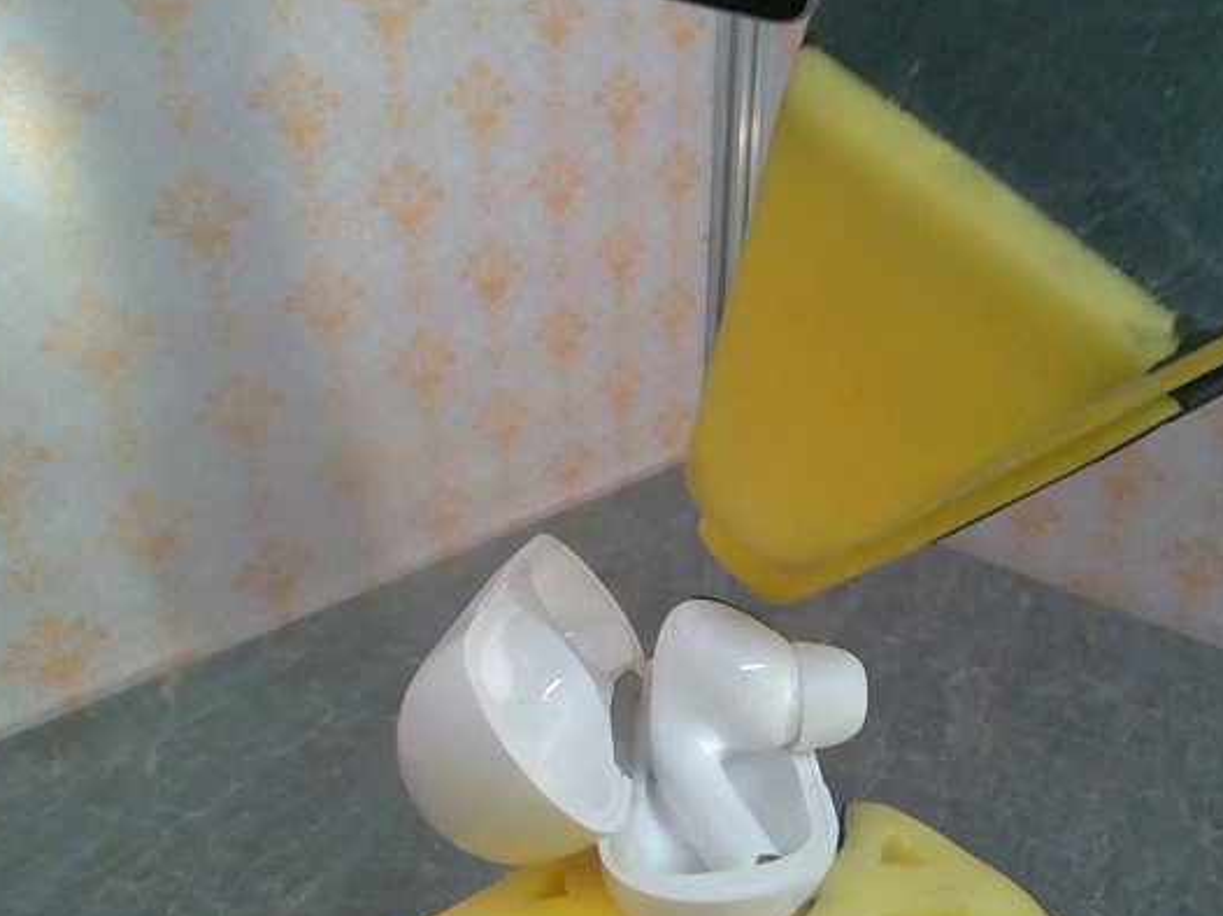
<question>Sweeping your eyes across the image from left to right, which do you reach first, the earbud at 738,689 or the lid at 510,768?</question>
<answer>the lid</answer>
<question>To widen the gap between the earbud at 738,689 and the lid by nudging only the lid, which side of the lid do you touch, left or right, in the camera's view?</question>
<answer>right</answer>
